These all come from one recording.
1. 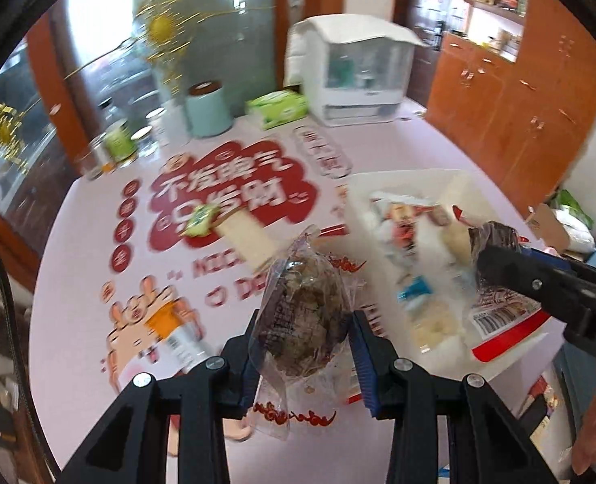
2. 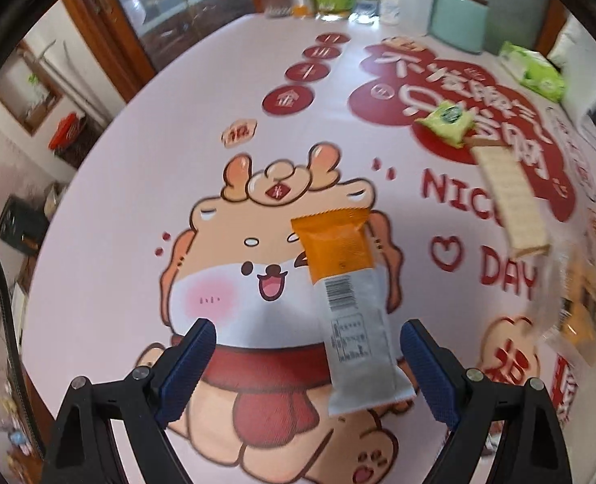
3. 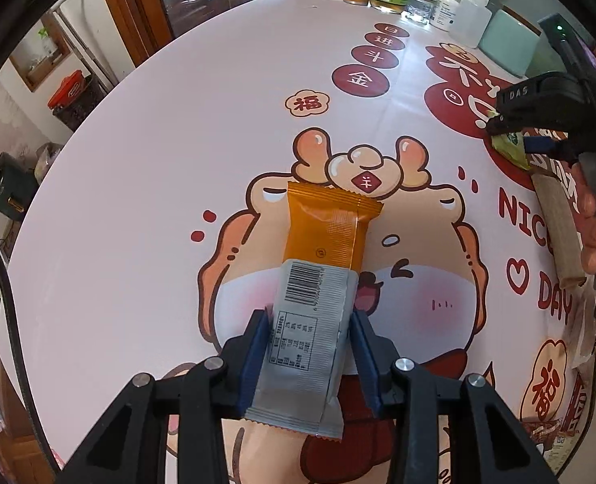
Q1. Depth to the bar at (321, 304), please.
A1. 0.107m.

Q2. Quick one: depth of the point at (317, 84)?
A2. 0.183m.

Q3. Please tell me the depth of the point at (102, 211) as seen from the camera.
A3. 0.146m.

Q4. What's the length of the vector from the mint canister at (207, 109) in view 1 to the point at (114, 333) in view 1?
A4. 0.492m.

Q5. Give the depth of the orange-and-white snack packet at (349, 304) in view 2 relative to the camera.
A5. 0.129m.

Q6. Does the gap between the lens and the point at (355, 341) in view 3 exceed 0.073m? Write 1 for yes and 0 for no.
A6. 1

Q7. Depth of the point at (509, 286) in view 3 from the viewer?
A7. 0.122m.

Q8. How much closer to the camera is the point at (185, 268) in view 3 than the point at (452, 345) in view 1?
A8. 0.131m.

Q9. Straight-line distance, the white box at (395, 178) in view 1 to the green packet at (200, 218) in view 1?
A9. 0.307m.

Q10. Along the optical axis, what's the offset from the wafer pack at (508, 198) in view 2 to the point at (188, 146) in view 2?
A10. 0.070m.

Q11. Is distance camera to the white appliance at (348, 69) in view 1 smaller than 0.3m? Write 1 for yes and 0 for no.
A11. 0

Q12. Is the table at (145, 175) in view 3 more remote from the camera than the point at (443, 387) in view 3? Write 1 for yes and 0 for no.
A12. 1

